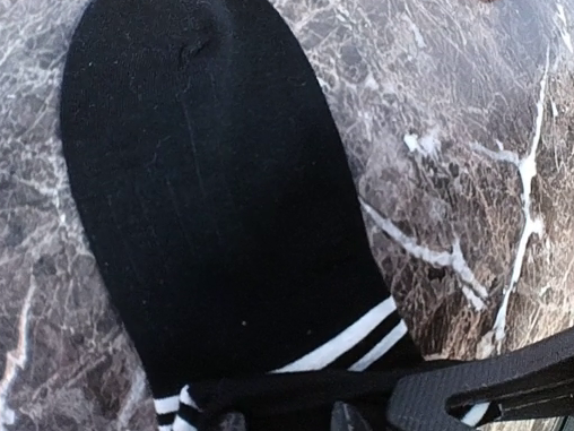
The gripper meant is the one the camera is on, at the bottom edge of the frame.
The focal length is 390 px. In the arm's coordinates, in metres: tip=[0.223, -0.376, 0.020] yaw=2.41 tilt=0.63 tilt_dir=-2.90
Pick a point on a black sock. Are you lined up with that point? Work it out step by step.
Black sock: at (211, 182)
Spot straight below the gripper: (284, 419)
Gap right in the image ≈ -0.017 m
Gap up in the image ≈ 0.064 m
Image right, in the arm's axes = (cos(yaw), sin(yaw)) = (cos(2.41), sin(2.41)) = (-0.744, 0.668)
Image up, in the arm's axes = (-sin(yaw), cos(yaw)) = (-0.668, -0.744)
Move = gap right × image right + gap up × image up = -0.017 × (-0.744, 0.668) + 0.064 × (-0.668, -0.744) = (-0.030, -0.059) m
New position = tip + move = (0.223, -0.376) + (-0.030, -0.059) = (0.193, -0.435) m
Distance to move = √((-0.030)² + (-0.059)²) = 0.066 m
Lined up (within 0.02 m)? 0.066 ≥ 0.02, so no
